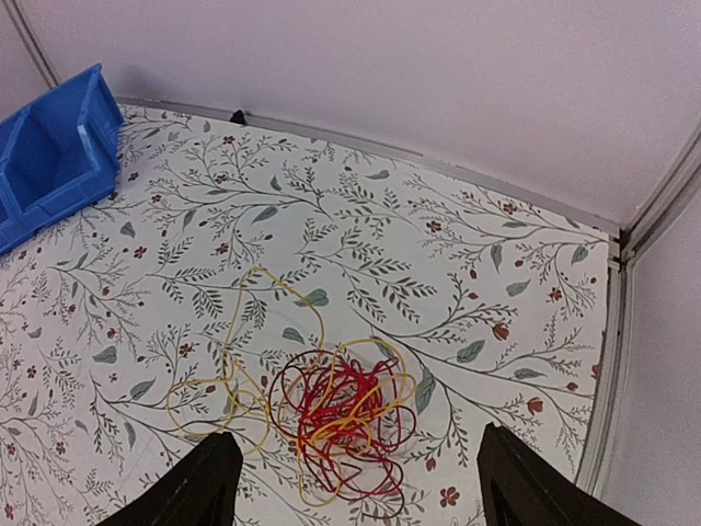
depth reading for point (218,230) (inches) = 15.4
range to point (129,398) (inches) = 11.6
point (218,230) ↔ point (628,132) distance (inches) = 17.6
